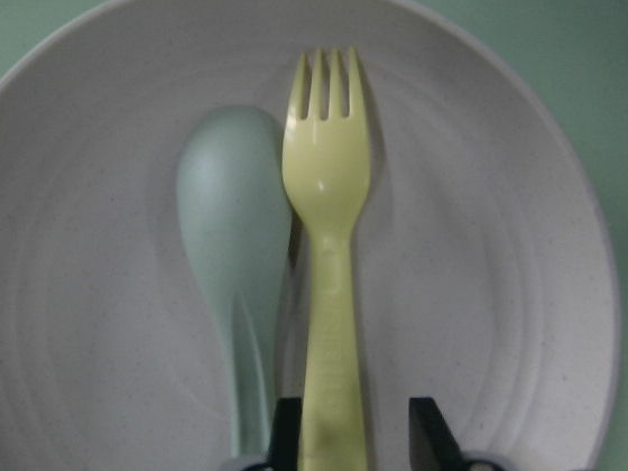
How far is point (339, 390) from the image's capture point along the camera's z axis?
158 millimetres

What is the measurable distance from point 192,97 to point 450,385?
0.407ft

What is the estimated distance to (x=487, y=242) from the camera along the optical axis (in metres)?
0.165

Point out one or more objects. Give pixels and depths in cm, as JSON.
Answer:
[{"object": "pale-yellow fork", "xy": [331, 254], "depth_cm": 16.0}, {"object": "pale grey-green spoon", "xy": [230, 230], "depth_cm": 15.2}, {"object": "off-white plate", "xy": [493, 310], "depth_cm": 16.6}]

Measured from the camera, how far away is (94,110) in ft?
0.532

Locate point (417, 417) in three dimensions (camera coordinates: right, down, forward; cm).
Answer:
(2.9, 5.0, 14.3)

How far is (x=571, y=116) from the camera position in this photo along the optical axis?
0.558 feet

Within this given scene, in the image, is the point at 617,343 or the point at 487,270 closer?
the point at 617,343

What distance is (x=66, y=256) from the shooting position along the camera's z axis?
16.8 cm

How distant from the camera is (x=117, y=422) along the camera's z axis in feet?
0.556

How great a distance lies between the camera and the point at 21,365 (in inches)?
6.54

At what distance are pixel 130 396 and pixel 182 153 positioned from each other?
0.081 meters

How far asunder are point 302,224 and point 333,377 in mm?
49

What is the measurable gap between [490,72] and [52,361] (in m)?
0.160

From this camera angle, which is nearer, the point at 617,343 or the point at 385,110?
the point at 617,343

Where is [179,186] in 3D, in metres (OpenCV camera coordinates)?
(-0.041, -0.015, 0.158)

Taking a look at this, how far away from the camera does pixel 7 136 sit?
154 millimetres
